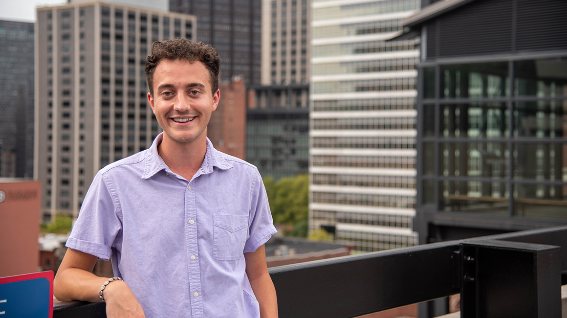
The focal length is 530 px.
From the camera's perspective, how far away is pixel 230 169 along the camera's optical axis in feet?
8.19

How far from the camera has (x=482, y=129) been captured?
56.0ft

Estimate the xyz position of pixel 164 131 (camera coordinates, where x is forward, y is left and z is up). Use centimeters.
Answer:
(239, 53, 12)

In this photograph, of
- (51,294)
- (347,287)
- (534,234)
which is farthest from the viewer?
(534,234)

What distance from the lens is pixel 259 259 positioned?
2598mm

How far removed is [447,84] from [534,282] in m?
14.7

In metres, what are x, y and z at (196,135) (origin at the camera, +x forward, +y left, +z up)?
(2.34, 0.38, 0.10)

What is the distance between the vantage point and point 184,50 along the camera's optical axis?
2.27 metres

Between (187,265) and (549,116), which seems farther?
(549,116)

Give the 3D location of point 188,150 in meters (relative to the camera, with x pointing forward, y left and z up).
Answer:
(2.40, 0.42, 0.04)

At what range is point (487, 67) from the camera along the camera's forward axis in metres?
16.8

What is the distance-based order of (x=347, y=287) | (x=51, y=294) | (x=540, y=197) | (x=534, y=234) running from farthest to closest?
1. (x=540, y=197)
2. (x=534, y=234)
3. (x=347, y=287)
4. (x=51, y=294)

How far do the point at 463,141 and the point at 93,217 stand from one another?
16.4m

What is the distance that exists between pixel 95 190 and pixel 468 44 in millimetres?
16812

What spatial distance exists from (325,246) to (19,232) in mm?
51385

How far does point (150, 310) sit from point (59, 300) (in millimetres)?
497

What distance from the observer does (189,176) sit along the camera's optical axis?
7.84 feet

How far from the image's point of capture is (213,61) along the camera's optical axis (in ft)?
7.78

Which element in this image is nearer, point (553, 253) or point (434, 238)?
point (553, 253)

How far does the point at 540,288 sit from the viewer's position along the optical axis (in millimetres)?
3752

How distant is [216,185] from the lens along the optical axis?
2.42m

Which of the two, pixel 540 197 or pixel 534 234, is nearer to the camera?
pixel 534 234

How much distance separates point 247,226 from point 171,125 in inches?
22.5
